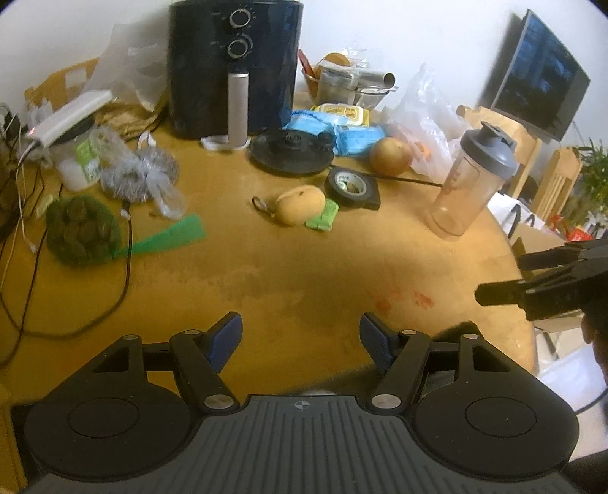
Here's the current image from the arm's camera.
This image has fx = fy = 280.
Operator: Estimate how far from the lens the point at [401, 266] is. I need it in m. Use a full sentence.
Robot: In this image, the depth of the point at [401, 266] is roughly 0.34 m.
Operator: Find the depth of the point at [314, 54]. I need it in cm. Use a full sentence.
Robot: The camera sees the point at [314, 54] at a depth of 65 cm.
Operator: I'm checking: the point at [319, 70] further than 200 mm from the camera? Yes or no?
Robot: Yes
